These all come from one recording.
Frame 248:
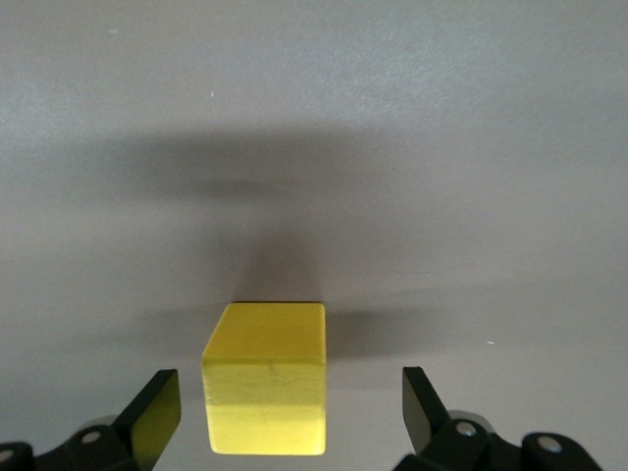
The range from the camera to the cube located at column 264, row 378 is 14.3 cm.
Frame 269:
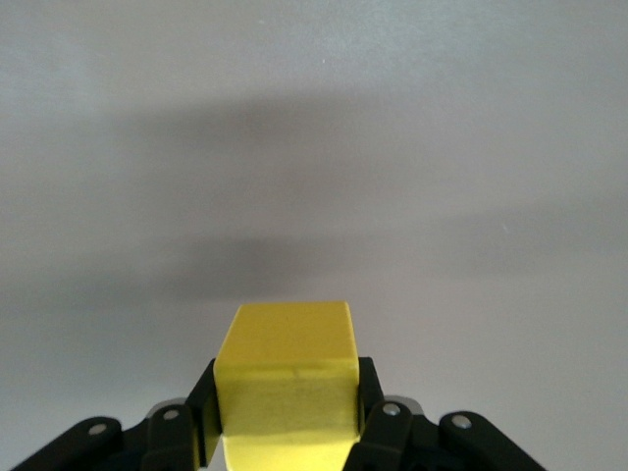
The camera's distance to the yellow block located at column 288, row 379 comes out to 12.2 cm.
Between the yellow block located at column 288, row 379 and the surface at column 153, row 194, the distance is 20.9 cm.
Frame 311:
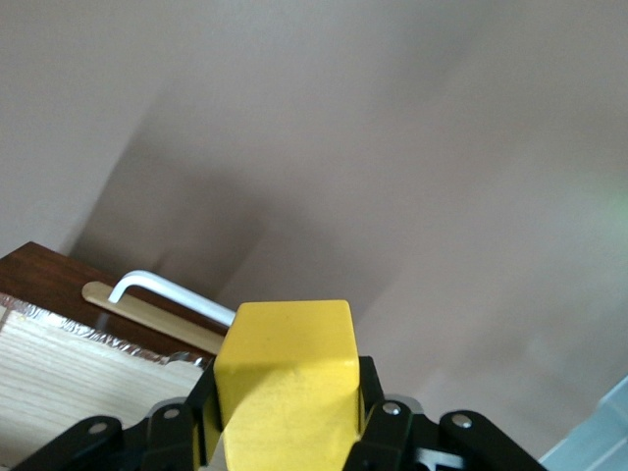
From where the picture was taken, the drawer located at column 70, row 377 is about 34.9 cm away.
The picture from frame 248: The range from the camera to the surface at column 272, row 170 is 16.8 cm.
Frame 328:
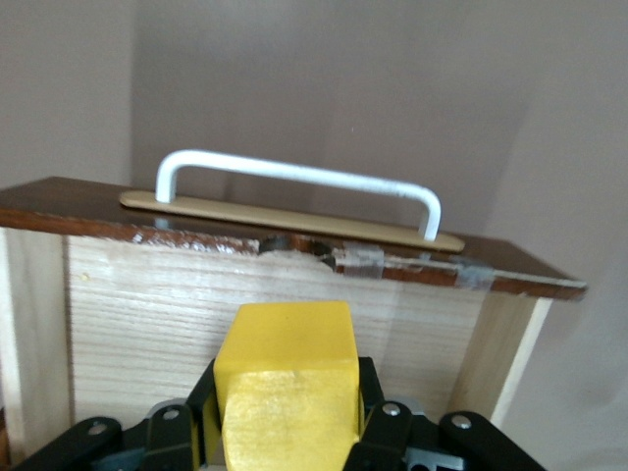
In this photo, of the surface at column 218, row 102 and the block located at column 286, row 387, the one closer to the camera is the block located at column 286, row 387.
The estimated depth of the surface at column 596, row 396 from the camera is 47.6 cm.
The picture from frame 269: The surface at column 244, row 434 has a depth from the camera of 12.8 cm.
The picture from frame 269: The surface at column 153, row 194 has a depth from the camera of 28.0 cm.
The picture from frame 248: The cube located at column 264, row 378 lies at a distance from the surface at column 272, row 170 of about 8.7 cm.
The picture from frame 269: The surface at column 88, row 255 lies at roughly 30.3 cm from the camera.
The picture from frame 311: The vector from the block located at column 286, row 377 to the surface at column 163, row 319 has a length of 23.1 cm.
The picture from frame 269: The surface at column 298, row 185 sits 27.3 cm from the camera.
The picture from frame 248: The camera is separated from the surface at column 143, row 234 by 17.7 cm.
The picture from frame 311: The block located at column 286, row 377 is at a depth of 12.2 cm.
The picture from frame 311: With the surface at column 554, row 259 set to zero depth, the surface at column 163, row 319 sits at -20.3 cm.
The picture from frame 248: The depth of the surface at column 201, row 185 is 17.0 cm.
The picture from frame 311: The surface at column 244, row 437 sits 12.7 cm from the camera.
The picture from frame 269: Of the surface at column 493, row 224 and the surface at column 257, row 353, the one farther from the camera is the surface at column 493, row 224.
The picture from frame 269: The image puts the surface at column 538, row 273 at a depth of 29.2 cm.
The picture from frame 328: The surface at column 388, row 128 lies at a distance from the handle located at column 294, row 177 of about 16.8 cm.
